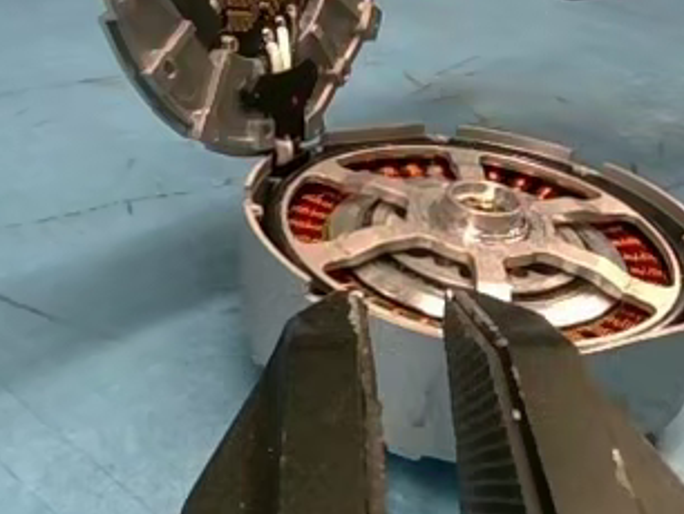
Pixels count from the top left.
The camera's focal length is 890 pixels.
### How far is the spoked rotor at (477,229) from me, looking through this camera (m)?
It's roughly 0.174 m from the lens.

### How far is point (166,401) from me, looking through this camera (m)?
It's roughly 0.163 m from the lens.

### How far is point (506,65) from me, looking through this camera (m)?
It's roughly 0.387 m from the lens.

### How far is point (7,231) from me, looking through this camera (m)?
It's roughly 0.207 m from the lens.

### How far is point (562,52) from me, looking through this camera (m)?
It's roughly 0.417 m from the lens.

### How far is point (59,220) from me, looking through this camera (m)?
It's roughly 0.215 m from the lens.

